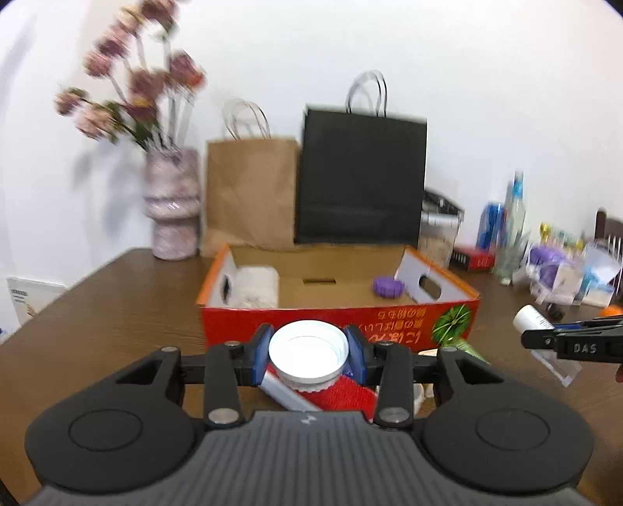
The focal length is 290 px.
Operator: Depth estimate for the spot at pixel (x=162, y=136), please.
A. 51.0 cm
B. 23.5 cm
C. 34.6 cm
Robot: A
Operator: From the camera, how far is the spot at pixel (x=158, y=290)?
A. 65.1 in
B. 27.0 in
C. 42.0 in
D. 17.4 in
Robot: D
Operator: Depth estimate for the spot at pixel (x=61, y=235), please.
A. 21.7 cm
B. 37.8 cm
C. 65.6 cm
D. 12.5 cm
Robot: C
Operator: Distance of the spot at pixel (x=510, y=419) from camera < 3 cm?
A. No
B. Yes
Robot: A
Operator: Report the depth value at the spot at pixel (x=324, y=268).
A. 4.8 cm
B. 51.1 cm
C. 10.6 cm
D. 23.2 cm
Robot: B
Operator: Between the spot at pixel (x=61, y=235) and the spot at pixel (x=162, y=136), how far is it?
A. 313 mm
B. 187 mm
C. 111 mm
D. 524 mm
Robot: D
